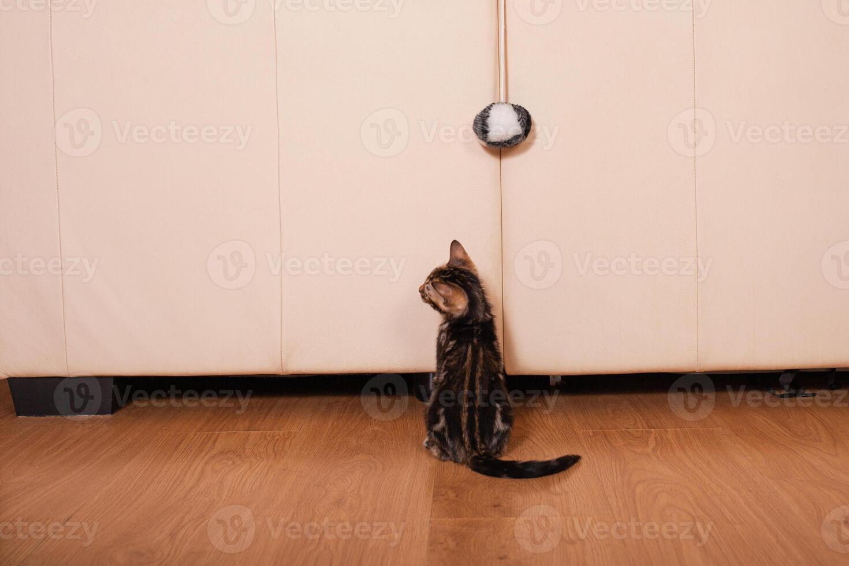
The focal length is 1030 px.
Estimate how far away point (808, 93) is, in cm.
101.0
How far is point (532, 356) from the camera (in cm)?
103.4
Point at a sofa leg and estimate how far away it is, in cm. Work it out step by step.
Pixel: (63, 396)
Endpoints: (12, 395), (117, 397)
Apparent size = sqrt((117 - 12)^2 + (397 - 395)^2) = 105 px
Actual size: about 10.9 cm
Depth = focal length * actual size / apparent size = 1030 * 10.9 / 105 = 106.9 cm
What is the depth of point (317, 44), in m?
1.007
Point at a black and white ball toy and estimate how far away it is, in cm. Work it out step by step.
Pixel: (502, 125)
Endpoints: (472, 127), (531, 122)
Apparent size = sqrt((531 - 472)^2 + (127 - 122)^2) = 59 px
Actual size: about 5.6 cm
Depth = focal length * actual size / apparent size = 1030 * 5.6 / 59 = 97.8 cm
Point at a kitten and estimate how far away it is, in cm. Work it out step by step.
Pixel: (471, 378)
Endpoints: (451, 244), (493, 476)
Apparent size = sqrt((493 - 451)^2 + (476 - 244)^2) = 236 px
Actual size: about 21.2 cm
Depth = focal length * actual size / apparent size = 1030 * 21.2 / 236 = 92.5 cm
